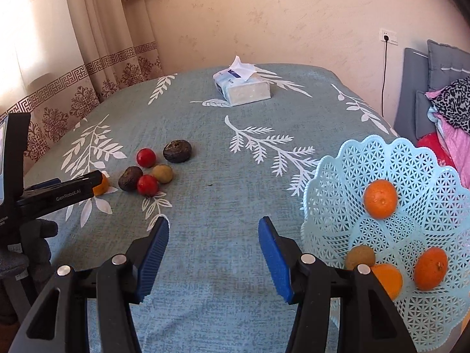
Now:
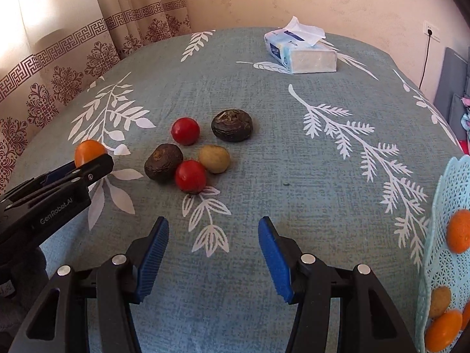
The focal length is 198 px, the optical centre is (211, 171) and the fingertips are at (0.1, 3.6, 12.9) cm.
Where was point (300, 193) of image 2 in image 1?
[219, 189]
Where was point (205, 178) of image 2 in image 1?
[157, 186]
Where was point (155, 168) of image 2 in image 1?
[124, 181]
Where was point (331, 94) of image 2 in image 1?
[259, 117]
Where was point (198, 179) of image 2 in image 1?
[151, 187]
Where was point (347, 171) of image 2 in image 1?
[259, 171]
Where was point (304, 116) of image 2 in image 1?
[231, 138]
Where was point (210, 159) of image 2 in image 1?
[159, 174]
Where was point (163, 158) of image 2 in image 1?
[130, 174]
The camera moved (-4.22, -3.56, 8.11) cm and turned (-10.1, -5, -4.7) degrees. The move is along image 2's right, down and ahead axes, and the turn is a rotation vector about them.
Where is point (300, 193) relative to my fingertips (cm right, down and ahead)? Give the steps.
Match in image 1: (219, 189)
Lens distortion: too large to triangulate
Depth ~ 14.7 cm
Right of the camera ~ 7.2 cm
Down from the camera ~ 1.7 cm
From the fingertips = (right, down, depth) - fingertips = (7.2, 1.7, 14.7) - (0.1, 3.6, 12.9) = (7.1, -1.9, 1.8) cm
Would closing now pinch that exact spot? no
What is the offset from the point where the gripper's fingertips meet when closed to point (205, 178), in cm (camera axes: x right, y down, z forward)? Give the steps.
Match in image 1: (157, 186)
Lens distortion: small
Without the rotation = (157, 186) rotated by (10.1, 5, 4.7) degrees = (175, 147)
Parallax in y = 147 - 178 = -31 px
Pixels from centre = 147 - 171 = -24 px
Depth = (focal length * move down - pixels from centre * move ahead) / parallax = (198 * (-3.56) - (-24) * 8.11) / (-31) = (-704.88 - (-194.64)) / (-31) = -510.24 / (-31) = 16.5 cm
Right of the camera = (x - centre x) * depth / focal length = (205 - 211) * 16.5 / 198 = -0.5 cm
Down from the camera = (y - centre y) * depth / focal length = (178 - 171) * 16.5 / 198 = 0.6 cm
From the fingertips = (right, down, depth) - fingertips = (-0.5, 0.6, 16.5) - (0.1, 3.6, 12.9) = (-0.6, -3.0, 3.6) cm
Would closing now pinch that exact spot? no
